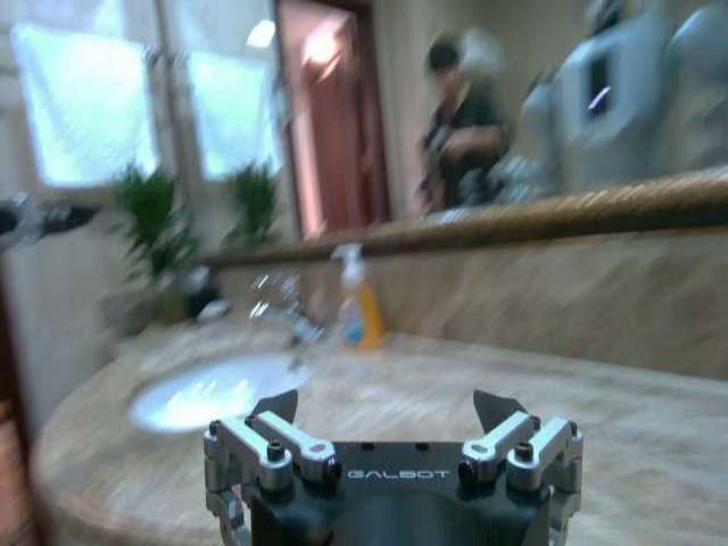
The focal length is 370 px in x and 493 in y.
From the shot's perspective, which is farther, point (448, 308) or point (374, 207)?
point (374, 207)

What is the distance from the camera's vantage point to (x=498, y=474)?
0.438 feet

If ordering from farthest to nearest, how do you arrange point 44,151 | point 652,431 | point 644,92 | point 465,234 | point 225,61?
point 225,61 > point 44,151 > point 644,92 > point 465,234 > point 652,431

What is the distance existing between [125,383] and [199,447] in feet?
1.48

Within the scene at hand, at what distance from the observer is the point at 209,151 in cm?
173.7

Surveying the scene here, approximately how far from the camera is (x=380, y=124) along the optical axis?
256.6cm

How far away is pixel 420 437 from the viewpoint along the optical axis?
421 millimetres

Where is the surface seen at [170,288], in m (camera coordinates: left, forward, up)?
(0.728, 1.359, -0.025)

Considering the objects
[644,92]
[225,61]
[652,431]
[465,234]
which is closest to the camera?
[652,431]

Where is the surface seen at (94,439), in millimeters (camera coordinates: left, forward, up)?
(426, 573, -188)

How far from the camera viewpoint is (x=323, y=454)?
0.13 m

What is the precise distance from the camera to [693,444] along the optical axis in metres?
0.33

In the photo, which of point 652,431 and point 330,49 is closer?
point 652,431

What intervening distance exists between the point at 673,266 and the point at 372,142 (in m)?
2.35

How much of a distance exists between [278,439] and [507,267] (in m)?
0.50

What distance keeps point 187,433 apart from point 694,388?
646mm

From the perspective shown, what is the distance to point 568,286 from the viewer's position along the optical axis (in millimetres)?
507

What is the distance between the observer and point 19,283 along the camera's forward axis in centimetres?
136.8

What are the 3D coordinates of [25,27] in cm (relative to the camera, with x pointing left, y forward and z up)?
(124.2, 134.4, 68.5)

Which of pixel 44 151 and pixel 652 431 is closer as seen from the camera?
pixel 652 431

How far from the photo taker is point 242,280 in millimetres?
1299

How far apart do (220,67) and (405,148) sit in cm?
125.2

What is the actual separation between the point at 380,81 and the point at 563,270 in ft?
7.79
